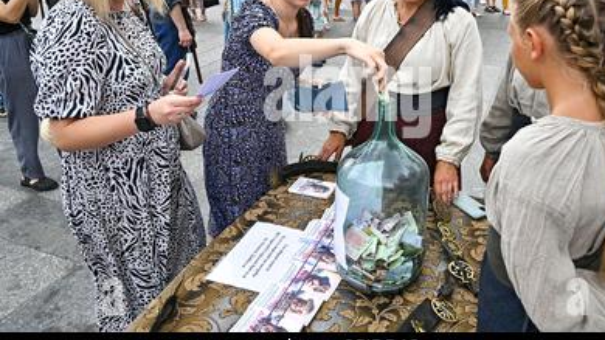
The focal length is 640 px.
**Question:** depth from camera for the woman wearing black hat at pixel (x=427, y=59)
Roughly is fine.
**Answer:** 81 in.

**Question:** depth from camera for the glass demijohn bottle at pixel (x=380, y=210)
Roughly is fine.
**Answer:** 62 in.

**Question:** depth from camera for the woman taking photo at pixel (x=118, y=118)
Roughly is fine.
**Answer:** 69 in.

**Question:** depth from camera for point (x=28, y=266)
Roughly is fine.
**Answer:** 108 in.

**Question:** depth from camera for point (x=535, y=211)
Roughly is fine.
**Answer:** 46 in.

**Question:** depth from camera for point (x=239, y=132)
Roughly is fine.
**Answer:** 84 in.

